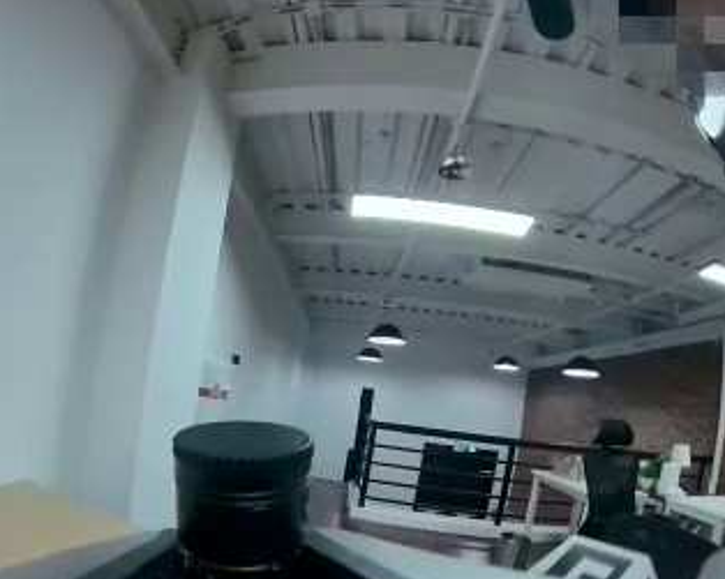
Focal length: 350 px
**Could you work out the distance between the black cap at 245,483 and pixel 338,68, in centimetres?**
Around 203.1 cm.

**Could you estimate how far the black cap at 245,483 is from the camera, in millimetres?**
About 68 mm.

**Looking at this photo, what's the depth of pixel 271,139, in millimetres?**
Looks like 2568 mm.

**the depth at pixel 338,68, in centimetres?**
That's 172.5 cm.

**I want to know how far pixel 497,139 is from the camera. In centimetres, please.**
248.7 cm, roughly.

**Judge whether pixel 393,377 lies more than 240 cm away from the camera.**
yes

